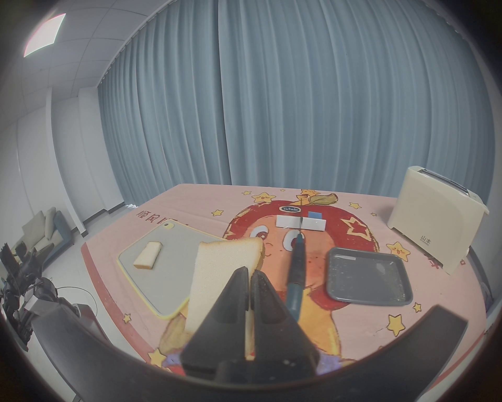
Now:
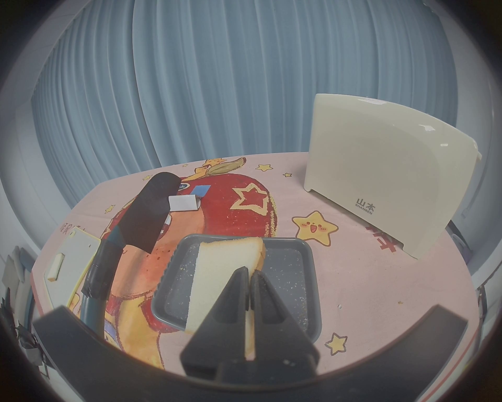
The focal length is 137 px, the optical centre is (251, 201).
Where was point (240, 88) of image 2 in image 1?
[317, 126]
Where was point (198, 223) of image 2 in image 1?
[329, 240]
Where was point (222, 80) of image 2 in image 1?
[302, 117]
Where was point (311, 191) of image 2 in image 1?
[392, 229]
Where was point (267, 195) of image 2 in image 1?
[366, 228]
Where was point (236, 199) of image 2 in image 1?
[347, 227]
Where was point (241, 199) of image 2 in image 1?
[351, 228]
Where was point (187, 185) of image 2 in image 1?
[299, 209]
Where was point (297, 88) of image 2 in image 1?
[365, 132]
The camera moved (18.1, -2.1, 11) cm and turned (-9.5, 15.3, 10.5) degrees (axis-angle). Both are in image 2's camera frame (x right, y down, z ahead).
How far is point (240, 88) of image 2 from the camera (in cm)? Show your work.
Match in image 1: (317, 126)
Lens distortion: too large to triangulate
Depth ≈ 64.8 cm
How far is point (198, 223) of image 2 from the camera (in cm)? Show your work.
Match in image 1: (329, 240)
Lens distortion: too large to triangulate
Depth ≈ 20.1 cm
